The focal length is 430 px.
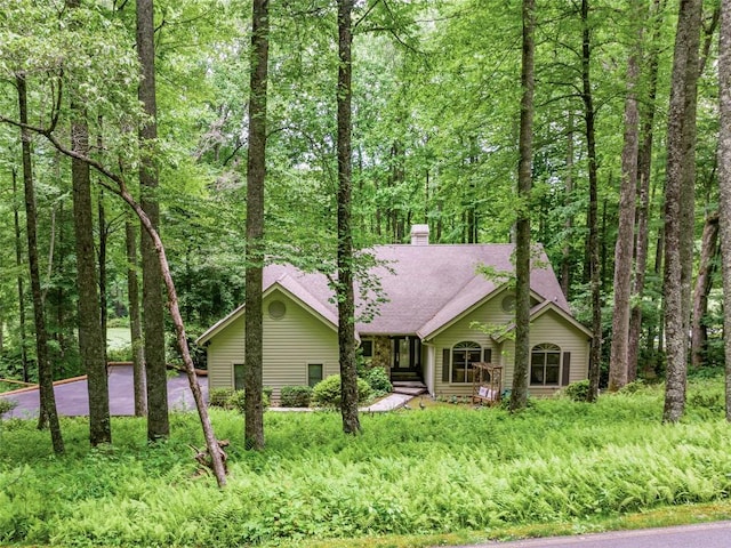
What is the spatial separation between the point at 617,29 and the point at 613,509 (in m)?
9.94

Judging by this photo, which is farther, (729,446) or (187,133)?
(187,133)

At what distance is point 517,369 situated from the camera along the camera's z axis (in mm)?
10062

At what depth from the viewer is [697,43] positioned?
754 cm

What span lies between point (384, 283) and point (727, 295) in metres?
14.0

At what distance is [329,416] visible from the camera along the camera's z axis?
12344mm

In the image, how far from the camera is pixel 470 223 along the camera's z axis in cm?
2884

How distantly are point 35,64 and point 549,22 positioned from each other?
9705mm

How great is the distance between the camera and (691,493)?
5465 mm

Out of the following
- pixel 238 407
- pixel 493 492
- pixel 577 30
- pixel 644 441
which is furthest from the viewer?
pixel 238 407

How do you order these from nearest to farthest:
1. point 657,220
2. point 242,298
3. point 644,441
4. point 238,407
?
point 644,441 → point 238,407 → point 657,220 → point 242,298

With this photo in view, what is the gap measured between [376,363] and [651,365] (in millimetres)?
12447

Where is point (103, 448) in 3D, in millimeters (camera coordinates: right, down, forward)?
(-4992, 3317, 8281)

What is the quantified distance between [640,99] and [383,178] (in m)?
21.8

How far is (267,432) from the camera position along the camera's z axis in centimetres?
1028

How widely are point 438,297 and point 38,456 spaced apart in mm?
14956

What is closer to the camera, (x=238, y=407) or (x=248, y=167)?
(x=248, y=167)

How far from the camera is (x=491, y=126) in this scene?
12156 mm

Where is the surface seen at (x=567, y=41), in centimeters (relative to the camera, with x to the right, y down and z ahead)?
(495, -571, 1068)

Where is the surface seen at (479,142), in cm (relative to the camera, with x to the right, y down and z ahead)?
(384, -446, 1471)

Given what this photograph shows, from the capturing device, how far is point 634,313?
50.9 feet

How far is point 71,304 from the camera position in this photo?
21906mm

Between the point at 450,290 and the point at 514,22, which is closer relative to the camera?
the point at 514,22
